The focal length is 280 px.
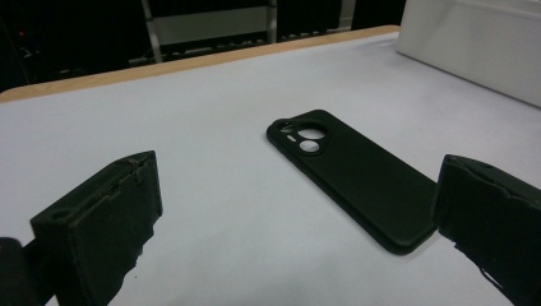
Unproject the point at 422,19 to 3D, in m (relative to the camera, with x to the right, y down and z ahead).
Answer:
(0.227, -0.199, 0.410)

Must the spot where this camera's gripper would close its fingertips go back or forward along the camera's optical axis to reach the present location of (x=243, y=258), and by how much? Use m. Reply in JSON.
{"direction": "forward", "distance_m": 0.062}

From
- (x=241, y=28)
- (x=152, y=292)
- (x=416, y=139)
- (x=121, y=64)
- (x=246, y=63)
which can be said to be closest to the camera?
(x=152, y=292)

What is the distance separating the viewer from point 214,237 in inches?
7.35

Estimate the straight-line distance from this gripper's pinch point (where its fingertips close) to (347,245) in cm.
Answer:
9.8

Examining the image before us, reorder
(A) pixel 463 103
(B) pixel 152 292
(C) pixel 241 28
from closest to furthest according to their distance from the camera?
(B) pixel 152 292, (A) pixel 463 103, (C) pixel 241 28

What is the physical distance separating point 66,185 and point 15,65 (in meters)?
1.264

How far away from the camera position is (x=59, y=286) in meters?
0.057

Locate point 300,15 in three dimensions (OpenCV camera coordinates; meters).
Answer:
(0.258, -1.188, 2.384)

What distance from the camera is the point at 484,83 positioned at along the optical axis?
0.370m

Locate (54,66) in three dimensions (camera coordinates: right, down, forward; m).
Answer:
(-1.307, -0.523, 1.659)

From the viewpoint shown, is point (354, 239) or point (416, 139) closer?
point (354, 239)

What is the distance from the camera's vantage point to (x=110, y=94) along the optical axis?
339mm

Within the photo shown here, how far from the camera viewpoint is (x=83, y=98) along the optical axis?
0.330 m

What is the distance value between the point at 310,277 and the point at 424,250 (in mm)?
80

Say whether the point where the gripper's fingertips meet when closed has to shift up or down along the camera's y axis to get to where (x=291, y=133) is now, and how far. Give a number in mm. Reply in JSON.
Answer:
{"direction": "up", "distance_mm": 27}

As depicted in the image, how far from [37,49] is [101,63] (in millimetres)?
317

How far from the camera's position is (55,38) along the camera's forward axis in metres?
1.552

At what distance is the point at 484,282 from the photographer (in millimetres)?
166

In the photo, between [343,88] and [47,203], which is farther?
[343,88]

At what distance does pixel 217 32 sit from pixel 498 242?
72.60 inches

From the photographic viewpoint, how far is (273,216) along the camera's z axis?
0.202 m

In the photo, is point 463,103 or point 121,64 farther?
point 121,64

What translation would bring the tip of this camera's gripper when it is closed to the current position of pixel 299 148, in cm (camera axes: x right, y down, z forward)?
(1.6, -1.2, 13.2)

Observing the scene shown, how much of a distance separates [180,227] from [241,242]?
1.77 inches

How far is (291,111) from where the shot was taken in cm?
31.6

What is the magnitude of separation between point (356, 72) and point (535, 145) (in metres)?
0.223
